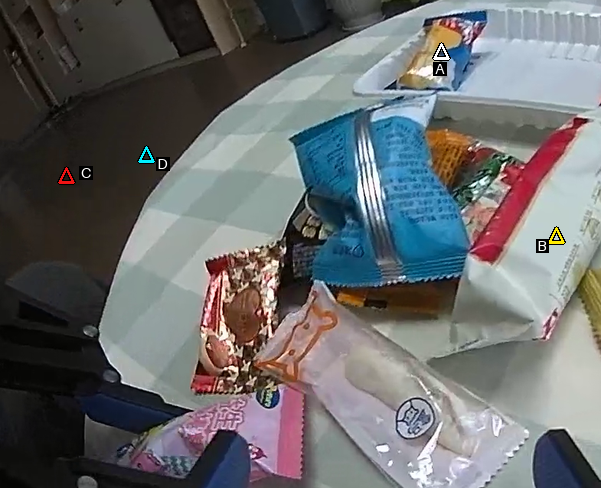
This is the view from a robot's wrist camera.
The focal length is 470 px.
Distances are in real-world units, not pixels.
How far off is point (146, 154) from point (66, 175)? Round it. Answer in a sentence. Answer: Point (146, 154) lies at a distance from point (66, 175) of about 0.92m.
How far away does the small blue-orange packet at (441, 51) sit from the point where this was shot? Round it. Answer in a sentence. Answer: By my estimate, the small blue-orange packet at (441, 51) is 0.32m from the camera.
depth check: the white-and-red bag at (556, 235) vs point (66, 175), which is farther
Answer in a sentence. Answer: Of the white-and-red bag at (556, 235) and point (66, 175), the one with the larger depth is point (66, 175).
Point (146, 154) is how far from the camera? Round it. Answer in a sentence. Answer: By my estimate, point (146, 154) is 2.26m from the camera.
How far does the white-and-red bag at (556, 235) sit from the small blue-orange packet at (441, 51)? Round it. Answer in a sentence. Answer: As the crow flies, the small blue-orange packet at (441, 51) to the white-and-red bag at (556, 235) is 0.22m.
